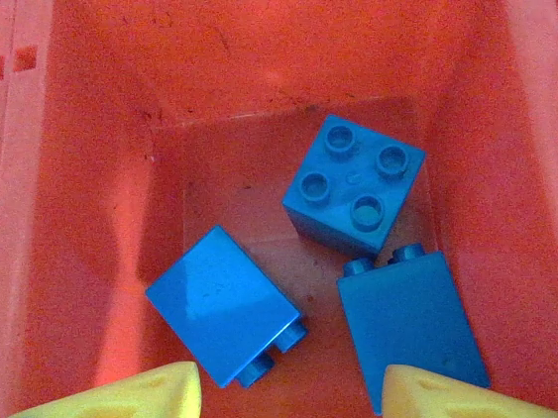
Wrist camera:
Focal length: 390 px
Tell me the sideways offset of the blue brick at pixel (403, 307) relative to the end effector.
3.1 cm right, more or less.
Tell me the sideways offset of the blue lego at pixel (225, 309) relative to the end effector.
1.9 cm left, more or less.
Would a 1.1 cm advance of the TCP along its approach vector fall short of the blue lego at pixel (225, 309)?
yes
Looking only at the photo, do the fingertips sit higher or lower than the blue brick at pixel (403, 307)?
In the photo, the fingertips appear lower than the blue brick at pixel (403, 307).
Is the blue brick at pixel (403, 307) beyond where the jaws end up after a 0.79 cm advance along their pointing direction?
yes
